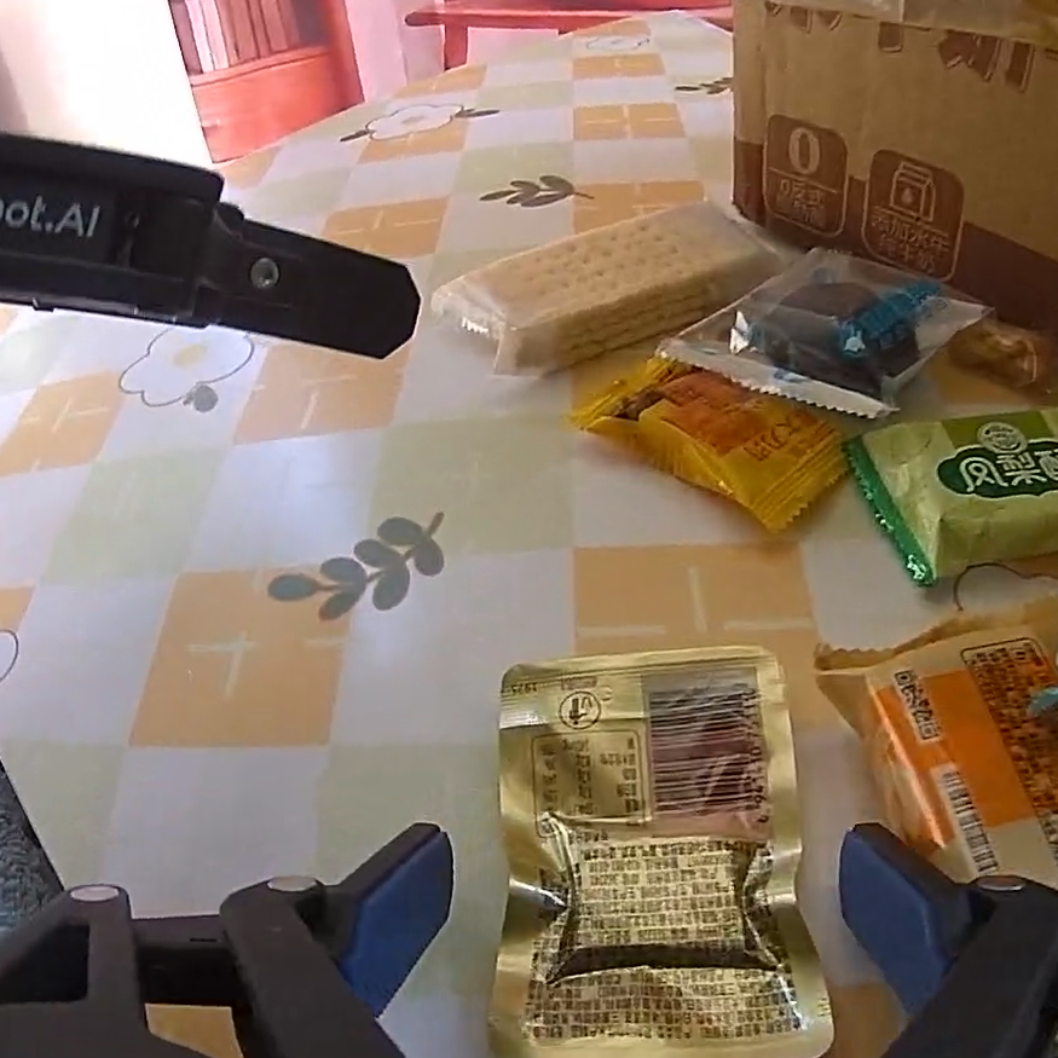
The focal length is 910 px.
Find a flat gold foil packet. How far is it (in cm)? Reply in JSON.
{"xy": [662, 861], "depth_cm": 14.3}
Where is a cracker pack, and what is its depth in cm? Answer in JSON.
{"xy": [610, 285], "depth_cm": 26.7}
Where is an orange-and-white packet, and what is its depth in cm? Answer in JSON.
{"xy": [986, 752], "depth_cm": 14.7}
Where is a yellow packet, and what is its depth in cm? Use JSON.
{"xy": [718, 428], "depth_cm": 22.7}
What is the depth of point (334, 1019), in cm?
6.6
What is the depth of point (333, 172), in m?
0.40
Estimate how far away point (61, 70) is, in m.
0.84
